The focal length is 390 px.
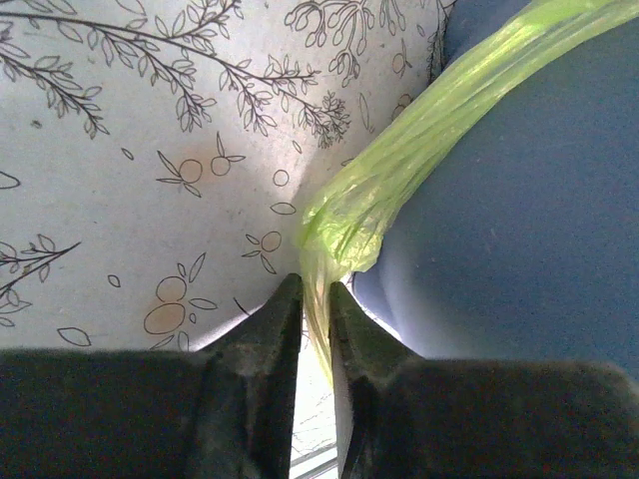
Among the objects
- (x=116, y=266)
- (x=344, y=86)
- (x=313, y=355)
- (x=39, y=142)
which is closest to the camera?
(x=39, y=142)

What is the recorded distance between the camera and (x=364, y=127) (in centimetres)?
13.9

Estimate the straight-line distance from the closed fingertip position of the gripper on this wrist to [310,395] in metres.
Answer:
0.067

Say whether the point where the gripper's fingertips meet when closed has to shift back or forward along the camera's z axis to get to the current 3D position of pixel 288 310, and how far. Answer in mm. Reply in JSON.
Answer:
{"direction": "back", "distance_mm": 42}

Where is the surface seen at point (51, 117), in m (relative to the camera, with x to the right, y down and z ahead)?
(-0.056, -0.027, 0.081)

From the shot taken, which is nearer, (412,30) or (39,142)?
(39,142)

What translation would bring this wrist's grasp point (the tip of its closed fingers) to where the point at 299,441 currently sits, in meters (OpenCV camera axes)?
(-0.009, 0.088, 0.054)

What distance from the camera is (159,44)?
8.9cm

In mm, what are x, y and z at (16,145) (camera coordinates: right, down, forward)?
(-62, -21, 79)

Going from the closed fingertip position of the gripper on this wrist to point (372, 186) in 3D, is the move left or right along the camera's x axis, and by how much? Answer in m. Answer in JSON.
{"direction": "right", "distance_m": 0.020}

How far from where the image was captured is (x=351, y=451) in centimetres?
7.0

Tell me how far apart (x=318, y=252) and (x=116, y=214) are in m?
0.068

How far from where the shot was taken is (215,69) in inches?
3.90

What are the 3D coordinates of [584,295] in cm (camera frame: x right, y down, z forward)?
(6.4, 1.2, 9.3)

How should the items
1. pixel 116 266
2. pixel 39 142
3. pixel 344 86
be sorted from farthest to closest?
pixel 344 86, pixel 116 266, pixel 39 142

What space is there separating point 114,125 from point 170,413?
0.079m

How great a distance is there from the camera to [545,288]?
0.099m

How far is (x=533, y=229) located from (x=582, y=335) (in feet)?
0.094

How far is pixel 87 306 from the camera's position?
0.102m

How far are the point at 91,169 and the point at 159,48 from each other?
0.032 meters

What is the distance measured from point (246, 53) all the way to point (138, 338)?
0.287 feet

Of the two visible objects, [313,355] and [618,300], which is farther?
[313,355]

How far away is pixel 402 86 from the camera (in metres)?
0.140

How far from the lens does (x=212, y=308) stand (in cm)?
13.1

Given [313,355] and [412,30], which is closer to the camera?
[412,30]

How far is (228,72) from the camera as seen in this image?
101 millimetres

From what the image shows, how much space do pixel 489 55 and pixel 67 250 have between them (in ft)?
0.412
